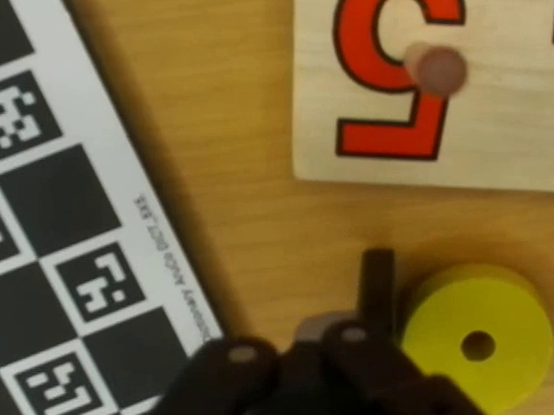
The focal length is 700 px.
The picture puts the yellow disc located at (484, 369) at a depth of 15.8cm.
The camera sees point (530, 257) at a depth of 15.9cm.
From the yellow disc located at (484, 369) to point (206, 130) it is 8.4cm.
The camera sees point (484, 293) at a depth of 15.3cm.
